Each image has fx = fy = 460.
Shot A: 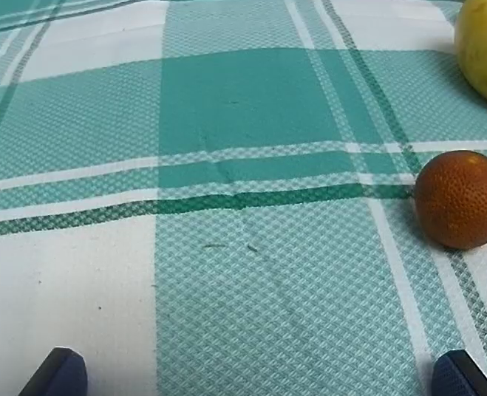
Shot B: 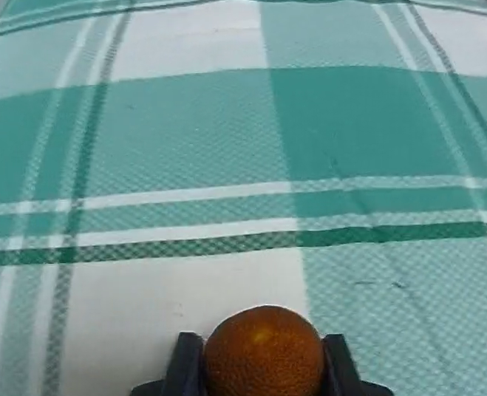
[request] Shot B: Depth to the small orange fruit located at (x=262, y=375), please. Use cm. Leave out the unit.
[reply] 9.6
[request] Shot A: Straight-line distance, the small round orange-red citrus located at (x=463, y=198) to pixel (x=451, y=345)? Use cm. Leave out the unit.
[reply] 4.2
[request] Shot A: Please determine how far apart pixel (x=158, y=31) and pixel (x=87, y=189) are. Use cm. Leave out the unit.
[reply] 11.7
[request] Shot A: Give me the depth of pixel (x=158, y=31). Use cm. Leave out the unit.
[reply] 23.4
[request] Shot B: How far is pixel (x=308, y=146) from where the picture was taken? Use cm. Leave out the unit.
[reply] 17.6
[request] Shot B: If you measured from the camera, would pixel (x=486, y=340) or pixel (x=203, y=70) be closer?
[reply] pixel (x=486, y=340)
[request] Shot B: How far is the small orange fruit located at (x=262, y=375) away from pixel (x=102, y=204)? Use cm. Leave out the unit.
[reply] 9.4
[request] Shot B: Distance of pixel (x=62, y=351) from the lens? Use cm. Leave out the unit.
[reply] 12.6
